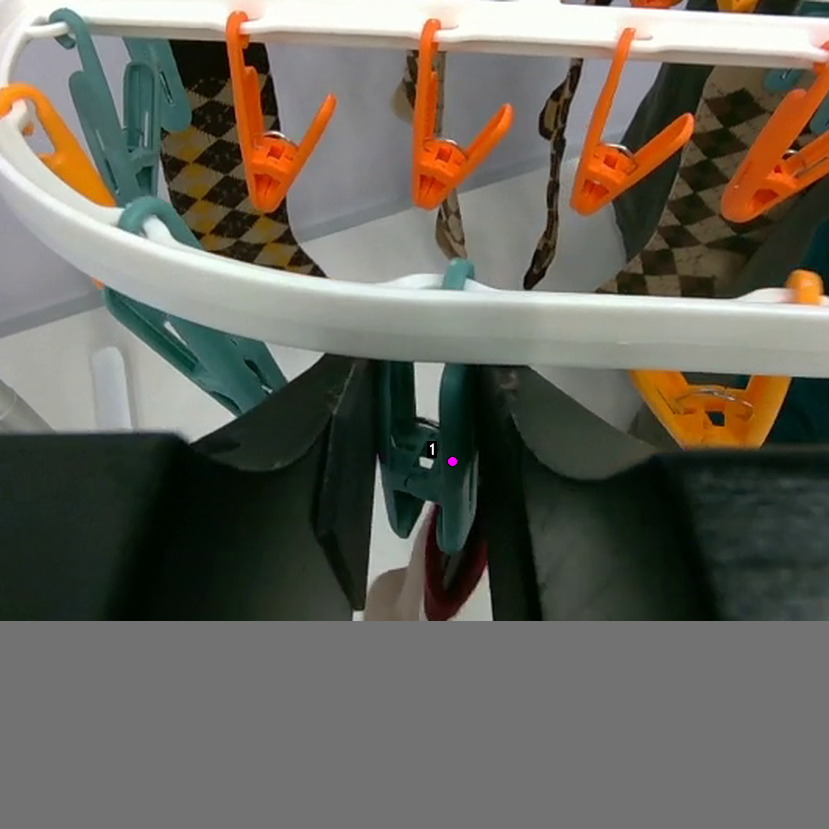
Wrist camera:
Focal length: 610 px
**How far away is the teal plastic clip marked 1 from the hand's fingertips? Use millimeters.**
34 mm

